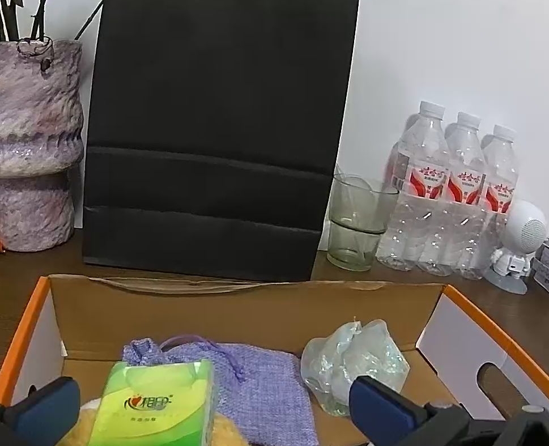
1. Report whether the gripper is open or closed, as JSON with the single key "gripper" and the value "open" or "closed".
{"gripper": "open"}
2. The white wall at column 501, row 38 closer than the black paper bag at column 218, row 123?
No
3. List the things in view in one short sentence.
In view are a textured vase, a black paper bag, stacked glasses, plastic bottles, a small white device, and a cardboard box holding a green tissue pack, a purple cloth pouch and a crumpled plastic bag.
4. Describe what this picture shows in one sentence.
An open robot gripper faces a cardboard box of small items on a dark brown surface, with a vase, a large black bag, glasses and bottles standing behind it against a white wall.
